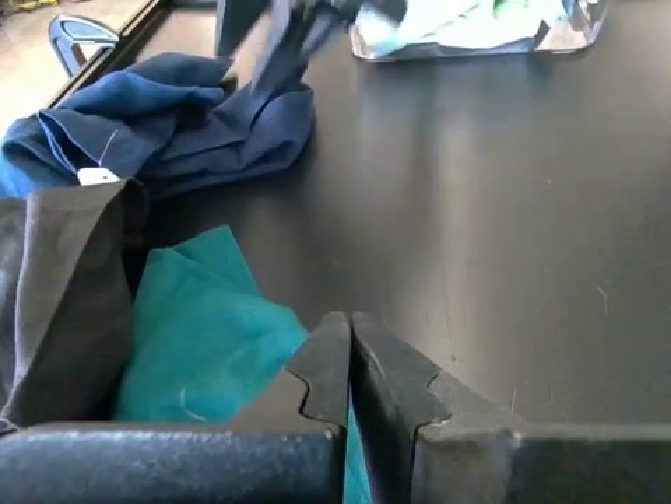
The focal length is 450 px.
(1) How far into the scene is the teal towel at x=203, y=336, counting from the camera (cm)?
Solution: I'd say 24.0 centimeters.
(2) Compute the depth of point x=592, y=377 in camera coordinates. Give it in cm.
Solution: It's about 23.8 centimeters away.
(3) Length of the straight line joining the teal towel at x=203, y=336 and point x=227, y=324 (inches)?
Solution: Somewhere around 0.6 inches.
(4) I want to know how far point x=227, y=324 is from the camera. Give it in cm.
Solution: 24.3 centimeters.
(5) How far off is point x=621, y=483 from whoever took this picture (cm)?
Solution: 3.7 centimeters, roughly.
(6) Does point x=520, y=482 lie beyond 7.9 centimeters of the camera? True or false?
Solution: false
